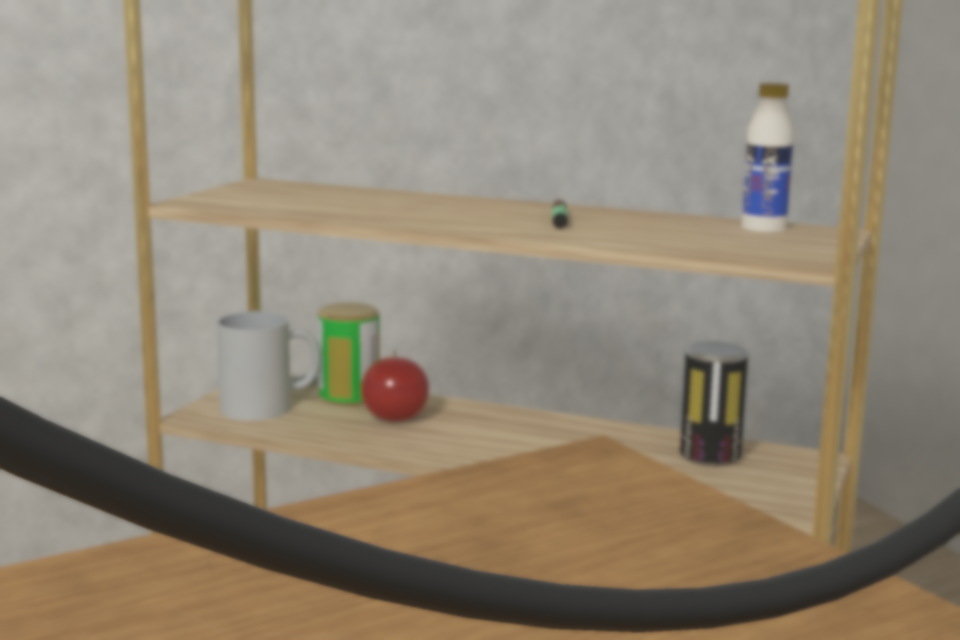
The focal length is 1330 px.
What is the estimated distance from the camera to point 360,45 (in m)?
2.661

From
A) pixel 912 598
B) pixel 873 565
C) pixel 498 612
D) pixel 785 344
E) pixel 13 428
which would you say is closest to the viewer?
pixel 13 428

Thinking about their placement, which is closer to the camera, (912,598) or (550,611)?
(550,611)

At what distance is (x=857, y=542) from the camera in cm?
304.6

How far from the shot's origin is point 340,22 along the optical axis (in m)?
2.634

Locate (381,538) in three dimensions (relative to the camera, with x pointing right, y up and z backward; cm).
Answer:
(-5.9, -13.2, -80.3)

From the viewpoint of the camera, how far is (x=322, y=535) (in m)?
0.254

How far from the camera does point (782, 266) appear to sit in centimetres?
120.9

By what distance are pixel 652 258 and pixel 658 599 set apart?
3.118 ft

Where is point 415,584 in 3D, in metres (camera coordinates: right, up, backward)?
(-0.013, -0.053, -0.267)

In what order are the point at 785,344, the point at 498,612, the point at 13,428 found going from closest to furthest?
the point at 13,428
the point at 498,612
the point at 785,344

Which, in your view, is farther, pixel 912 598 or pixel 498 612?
pixel 912 598

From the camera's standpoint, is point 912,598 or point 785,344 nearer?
point 912,598

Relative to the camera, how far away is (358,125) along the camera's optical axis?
270.0 centimetres

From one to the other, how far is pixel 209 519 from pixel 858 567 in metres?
0.196

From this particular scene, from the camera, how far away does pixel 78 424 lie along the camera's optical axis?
8.617 ft

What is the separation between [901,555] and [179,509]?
0.717 feet

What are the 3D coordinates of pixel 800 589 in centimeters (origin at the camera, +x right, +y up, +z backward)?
(8.3, -7.0, -34.4)

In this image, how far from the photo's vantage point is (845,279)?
1.177 m

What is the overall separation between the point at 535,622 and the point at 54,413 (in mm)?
2464

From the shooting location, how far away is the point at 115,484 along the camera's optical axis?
22.4 cm

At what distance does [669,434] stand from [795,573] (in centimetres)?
116.3

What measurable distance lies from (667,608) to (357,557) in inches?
3.59
